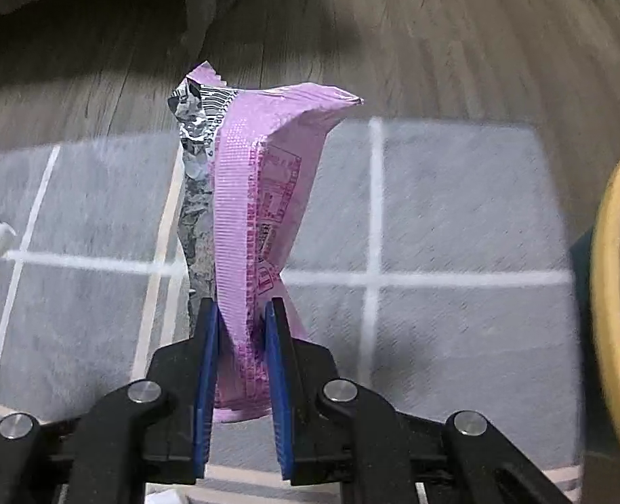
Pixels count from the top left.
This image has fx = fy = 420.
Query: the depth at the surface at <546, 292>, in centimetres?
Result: about 22 centimetres
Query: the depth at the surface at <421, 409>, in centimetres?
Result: about 21 centimetres
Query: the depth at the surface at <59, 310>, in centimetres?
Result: about 24 centimetres
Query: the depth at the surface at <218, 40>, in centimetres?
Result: about 63 centimetres
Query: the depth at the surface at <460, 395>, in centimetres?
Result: about 21 centimetres
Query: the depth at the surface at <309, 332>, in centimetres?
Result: about 23 centimetres
